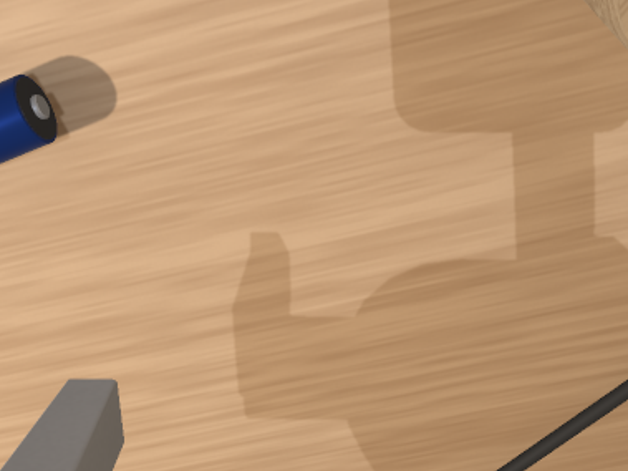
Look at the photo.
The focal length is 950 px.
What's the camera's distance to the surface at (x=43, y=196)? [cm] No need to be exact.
21 cm
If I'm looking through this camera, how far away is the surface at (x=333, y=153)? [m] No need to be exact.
0.20 m
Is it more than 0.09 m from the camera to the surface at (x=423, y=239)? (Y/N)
Y
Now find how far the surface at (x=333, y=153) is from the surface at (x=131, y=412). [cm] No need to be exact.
8 cm
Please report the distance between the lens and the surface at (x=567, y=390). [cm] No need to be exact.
22 cm
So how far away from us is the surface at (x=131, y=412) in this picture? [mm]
230 mm
